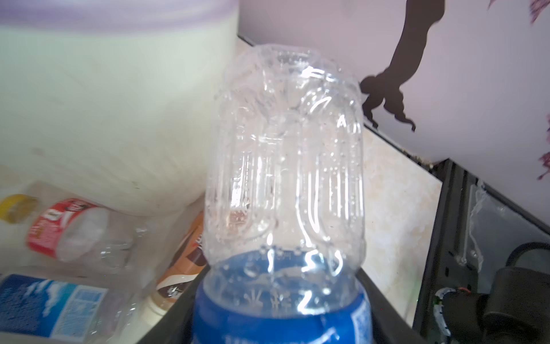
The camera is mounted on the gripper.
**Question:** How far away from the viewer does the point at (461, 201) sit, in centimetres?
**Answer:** The depth is 41.0cm.

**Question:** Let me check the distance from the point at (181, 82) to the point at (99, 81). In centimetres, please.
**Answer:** Estimated: 4.0cm.

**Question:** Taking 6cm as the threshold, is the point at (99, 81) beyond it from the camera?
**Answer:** yep

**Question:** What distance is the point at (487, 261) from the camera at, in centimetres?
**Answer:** Somewhere near 35.2cm.

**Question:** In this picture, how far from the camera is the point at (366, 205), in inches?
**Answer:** Maybe 14.3in.

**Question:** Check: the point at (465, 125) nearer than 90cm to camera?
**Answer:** yep

